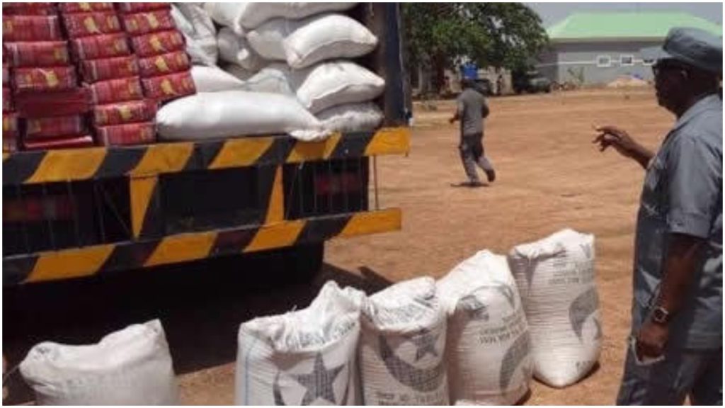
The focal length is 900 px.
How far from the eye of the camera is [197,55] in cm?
461

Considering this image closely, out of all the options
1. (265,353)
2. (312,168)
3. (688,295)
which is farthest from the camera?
(312,168)

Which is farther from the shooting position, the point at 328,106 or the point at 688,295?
the point at 328,106

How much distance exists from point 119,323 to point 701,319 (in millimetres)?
3388

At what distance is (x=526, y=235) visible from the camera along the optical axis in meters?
7.21

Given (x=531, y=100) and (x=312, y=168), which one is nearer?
(x=312, y=168)

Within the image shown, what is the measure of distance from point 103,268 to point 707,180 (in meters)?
2.39

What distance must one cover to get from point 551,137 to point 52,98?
1436cm

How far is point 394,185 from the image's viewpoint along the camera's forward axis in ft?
36.4

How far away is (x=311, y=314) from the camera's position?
313 centimetres

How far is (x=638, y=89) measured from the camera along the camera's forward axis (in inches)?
1624

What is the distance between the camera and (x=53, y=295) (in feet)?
16.4

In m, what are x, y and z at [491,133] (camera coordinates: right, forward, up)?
(2.69, 18.86, 1.47)

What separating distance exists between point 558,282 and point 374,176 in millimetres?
1596

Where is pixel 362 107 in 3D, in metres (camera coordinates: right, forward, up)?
(0.00, 4.46, 0.48)

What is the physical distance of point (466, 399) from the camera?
138 inches

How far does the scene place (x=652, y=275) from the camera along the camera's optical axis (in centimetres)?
260

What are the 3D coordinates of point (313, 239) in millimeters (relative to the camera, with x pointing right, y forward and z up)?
(-227, 4152, -165)

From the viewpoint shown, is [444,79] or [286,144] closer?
[286,144]

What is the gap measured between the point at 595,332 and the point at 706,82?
166 centimetres

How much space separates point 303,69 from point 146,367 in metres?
2.00

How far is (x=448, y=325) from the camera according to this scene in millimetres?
3441

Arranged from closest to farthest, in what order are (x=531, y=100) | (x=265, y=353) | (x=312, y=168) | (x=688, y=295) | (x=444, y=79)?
(x=688, y=295) < (x=265, y=353) < (x=312, y=168) < (x=531, y=100) < (x=444, y=79)
